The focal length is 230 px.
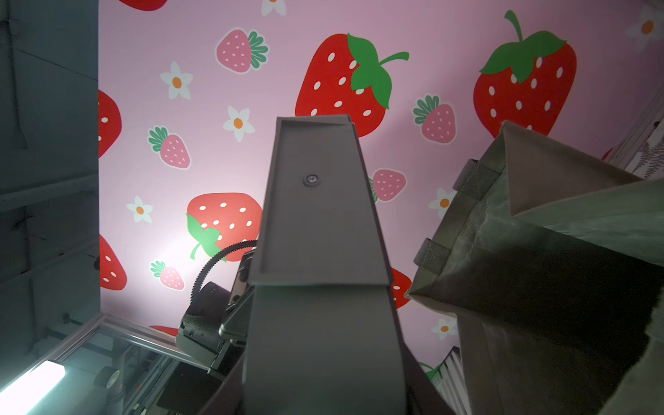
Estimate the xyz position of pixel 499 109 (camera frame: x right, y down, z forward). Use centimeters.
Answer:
(31.8, -16.3, 43.0)

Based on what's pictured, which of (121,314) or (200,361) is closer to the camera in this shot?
(200,361)

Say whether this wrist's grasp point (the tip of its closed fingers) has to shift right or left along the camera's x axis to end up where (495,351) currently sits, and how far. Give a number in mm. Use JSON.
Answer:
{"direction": "right", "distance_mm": 164}

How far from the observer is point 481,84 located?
420 millimetres

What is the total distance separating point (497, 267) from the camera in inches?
13.14

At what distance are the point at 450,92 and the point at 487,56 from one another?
0.076m

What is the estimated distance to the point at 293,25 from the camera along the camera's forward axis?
1.339ft

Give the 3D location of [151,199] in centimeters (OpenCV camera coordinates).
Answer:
(-40.3, -0.9, 53.0)

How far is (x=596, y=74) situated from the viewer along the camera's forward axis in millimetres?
403

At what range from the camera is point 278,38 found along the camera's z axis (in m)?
0.416

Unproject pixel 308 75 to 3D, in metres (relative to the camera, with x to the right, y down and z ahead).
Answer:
(-0.036, -0.222, 0.430)

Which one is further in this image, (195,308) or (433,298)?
(433,298)

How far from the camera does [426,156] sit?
46.3 centimetres

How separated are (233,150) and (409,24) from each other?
0.392 m

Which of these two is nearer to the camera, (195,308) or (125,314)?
(195,308)

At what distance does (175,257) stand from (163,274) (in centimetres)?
6.5

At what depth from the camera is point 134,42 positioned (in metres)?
0.433

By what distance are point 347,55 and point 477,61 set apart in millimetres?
229

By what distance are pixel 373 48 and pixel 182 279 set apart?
656 mm

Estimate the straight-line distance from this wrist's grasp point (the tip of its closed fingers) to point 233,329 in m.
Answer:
0.145

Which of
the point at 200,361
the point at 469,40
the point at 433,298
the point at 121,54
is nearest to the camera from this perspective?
the point at 200,361

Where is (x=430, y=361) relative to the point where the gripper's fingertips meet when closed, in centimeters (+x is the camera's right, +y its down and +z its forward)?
(27.4, 34.4, 52.9)

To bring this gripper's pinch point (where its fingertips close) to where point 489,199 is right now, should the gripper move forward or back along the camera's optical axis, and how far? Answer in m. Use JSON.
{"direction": "forward", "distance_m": 0.203}

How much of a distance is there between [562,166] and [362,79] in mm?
313

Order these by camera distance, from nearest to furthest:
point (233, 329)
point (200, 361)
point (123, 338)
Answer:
1. point (200, 361)
2. point (233, 329)
3. point (123, 338)

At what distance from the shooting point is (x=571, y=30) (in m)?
0.388

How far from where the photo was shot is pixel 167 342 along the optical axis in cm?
65.0
